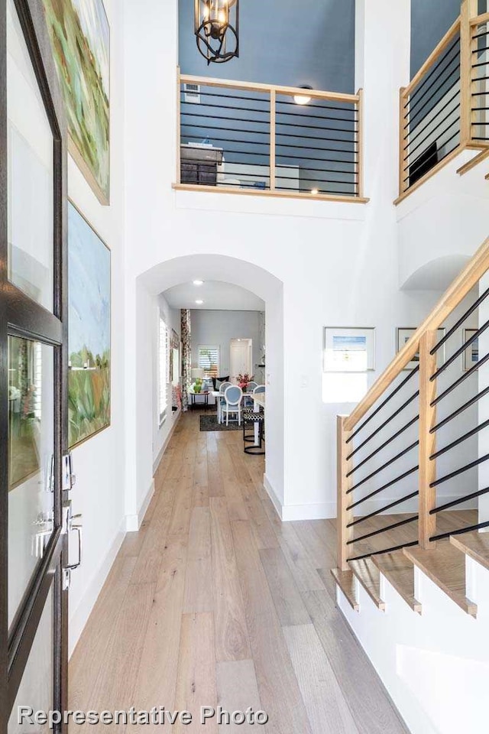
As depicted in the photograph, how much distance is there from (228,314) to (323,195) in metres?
8.27

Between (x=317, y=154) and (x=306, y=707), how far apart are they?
667 cm

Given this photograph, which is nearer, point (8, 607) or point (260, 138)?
point (8, 607)

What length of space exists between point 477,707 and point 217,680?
1.02 meters

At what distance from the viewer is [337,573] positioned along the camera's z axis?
6.47 feet

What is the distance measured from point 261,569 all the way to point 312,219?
2.90m

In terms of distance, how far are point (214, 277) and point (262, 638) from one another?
312cm

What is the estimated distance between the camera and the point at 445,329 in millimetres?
3279

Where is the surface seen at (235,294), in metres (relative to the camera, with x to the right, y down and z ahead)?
(-0.19, -1.55, 7.44)

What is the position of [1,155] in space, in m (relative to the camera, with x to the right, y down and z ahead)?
(-0.36, -0.31, 0.51)

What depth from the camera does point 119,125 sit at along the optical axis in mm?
2758

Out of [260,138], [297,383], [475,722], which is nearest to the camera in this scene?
[475,722]

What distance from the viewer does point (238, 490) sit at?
150 inches

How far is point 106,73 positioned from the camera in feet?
7.62

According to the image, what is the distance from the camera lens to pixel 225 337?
37.1 ft

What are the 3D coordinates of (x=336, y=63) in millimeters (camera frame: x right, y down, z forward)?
(1109, -3658, 4168)

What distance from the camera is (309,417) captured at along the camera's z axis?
3176 mm

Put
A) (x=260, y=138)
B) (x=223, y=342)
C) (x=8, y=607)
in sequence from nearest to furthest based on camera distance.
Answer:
(x=8, y=607) < (x=260, y=138) < (x=223, y=342)

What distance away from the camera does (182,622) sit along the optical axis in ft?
6.18

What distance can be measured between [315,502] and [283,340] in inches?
59.5

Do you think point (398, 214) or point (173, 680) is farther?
point (398, 214)

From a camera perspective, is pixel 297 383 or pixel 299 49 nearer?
pixel 297 383

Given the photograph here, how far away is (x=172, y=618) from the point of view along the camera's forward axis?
75.3 inches
